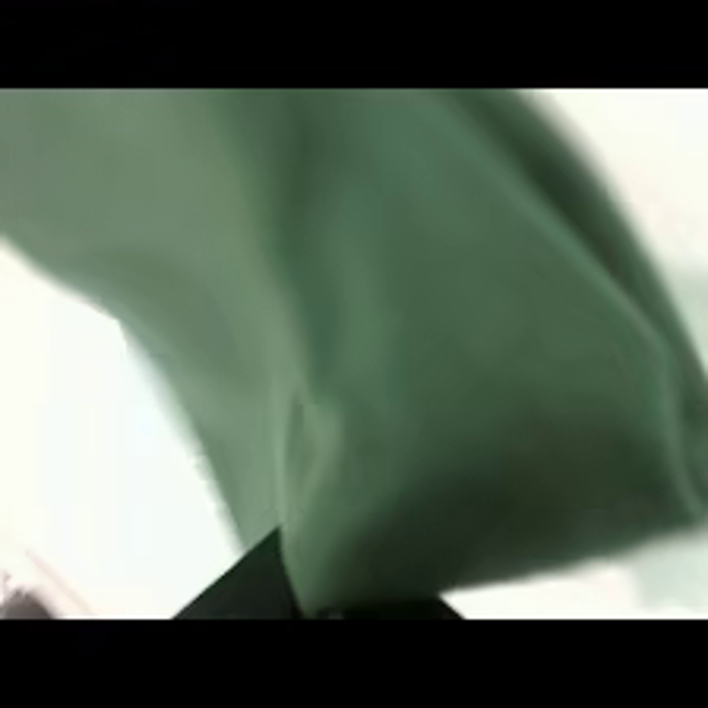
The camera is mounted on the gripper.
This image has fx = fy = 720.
<question>Looking at this photo, what's the depth of the point at column 207, row 595?</question>
<answer>14.0 cm</answer>
<question>what depth is the point at column 677, row 225 at</question>
<answer>14.8 cm</answer>
<question>Depth to the point at column 640, row 162, please.</question>
<answer>14.9 cm</answer>
<question>Tell me if the point at column 636, row 200 is nearer to the camera than 30 cm.</question>
<answer>yes</answer>
<question>Measure how far the point at column 592, row 118 and the point at column 636, row 200 are from each other.</question>
<answer>2.0 cm</answer>
<question>For the log: distance between the point at column 677, row 225 and the point at column 640, row 162?</question>
<answer>1.5 cm</answer>
<question>Please tell me the depth of the point at column 592, row 118 as seen from the camera.</question>
<answer>15.3 cm</answer>
